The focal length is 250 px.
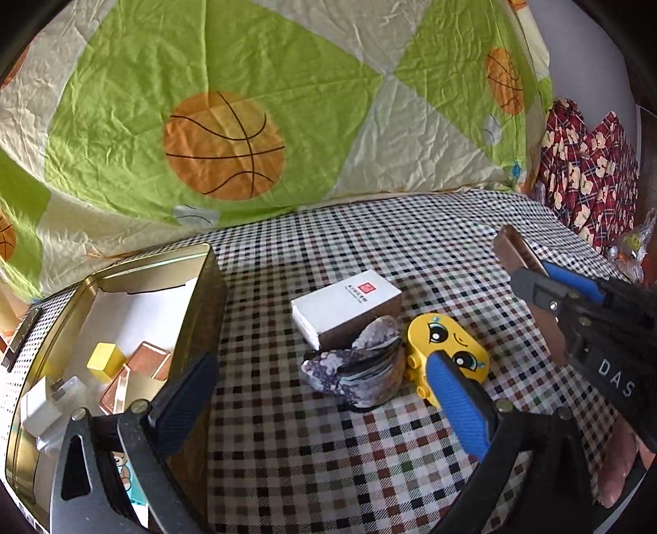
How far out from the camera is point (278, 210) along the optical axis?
355 mm

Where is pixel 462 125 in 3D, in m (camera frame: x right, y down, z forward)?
(0.250, -0.273, 0.328)

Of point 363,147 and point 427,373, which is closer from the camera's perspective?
point 427,373

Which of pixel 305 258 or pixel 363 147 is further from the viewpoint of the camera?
pixel 363 147

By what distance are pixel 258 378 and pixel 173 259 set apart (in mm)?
158

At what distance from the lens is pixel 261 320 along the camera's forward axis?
0.692 feet

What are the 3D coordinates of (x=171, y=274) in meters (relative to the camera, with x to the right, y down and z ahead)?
(-0.164, -0.007, 0.240)

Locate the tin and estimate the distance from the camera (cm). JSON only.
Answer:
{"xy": [205, 284], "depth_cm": 18.9}

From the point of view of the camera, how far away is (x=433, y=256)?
0.861 feet

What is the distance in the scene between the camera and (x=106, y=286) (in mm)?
230

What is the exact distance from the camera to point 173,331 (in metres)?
0.20

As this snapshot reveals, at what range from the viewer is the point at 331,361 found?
13.6cm

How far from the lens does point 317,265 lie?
0.27 m

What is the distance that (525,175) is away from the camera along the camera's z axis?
0.39 m

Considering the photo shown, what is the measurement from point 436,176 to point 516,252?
1.034 feet

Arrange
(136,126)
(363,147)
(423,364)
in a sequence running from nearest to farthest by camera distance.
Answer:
(423,364)
(136,126)
(363,147)

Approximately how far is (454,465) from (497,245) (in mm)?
140

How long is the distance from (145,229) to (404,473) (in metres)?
0.42

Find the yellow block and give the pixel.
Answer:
(448,349)
